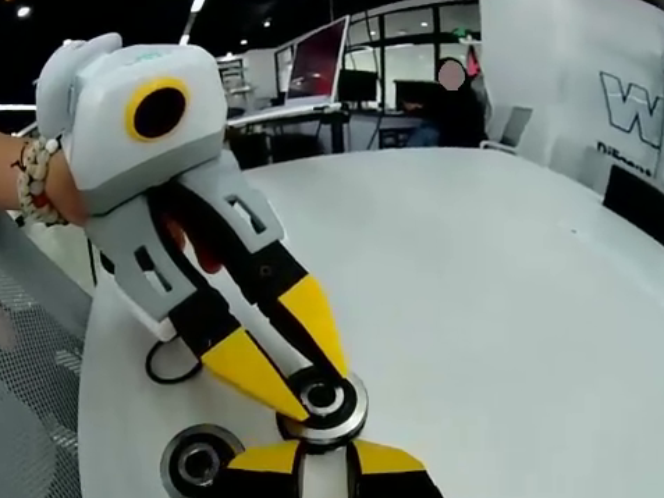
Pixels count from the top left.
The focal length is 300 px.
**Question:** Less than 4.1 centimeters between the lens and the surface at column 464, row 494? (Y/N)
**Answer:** N

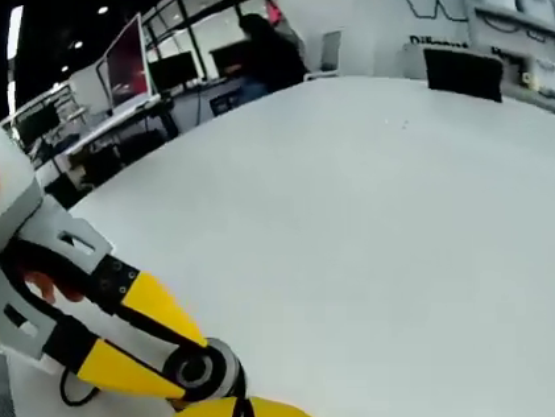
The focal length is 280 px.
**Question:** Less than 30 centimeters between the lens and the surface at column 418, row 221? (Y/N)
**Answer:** Y

